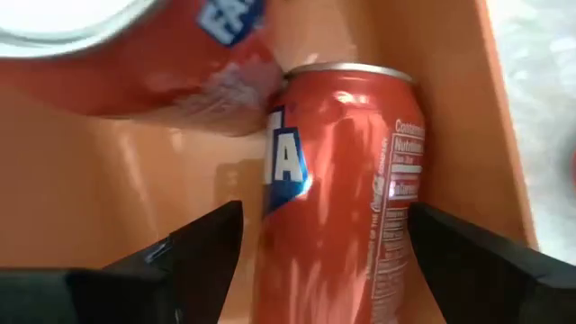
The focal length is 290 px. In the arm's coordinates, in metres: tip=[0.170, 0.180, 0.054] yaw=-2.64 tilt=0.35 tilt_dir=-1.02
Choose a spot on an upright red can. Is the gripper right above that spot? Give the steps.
Upright red can: pixel (346, 180)
Where the gripper would land: (317, 215)
Gap right in the picture ≈ 0.009 m
Gap up in the picture ≈ 0.014 m
Picture right, in the arm's axes = (cos(yaw), sin(yaw)) = (cos(-2.64), sin(-2.64)) = (-0.877, -0.481)
Picture up, in the arm's axes = (-sin(yaw), cos(yaw)) = (0.481, -0.877)
Move = gap right × picture right + gap up × picture up = 0.009 × (-0.877, -0.481) + 0.014 × (0.481, -0.877) = (-0.001, -0.017) m
Target = tip + move = (0.170, 0.180) + (-0.001, -0.017) = (0.169, 0.163) m
Distance to move = √((-0.001)² + (-0.017)²) = 0.017 m
Lined up (within 0.02 m)? 0.017 < 0.02, so yes
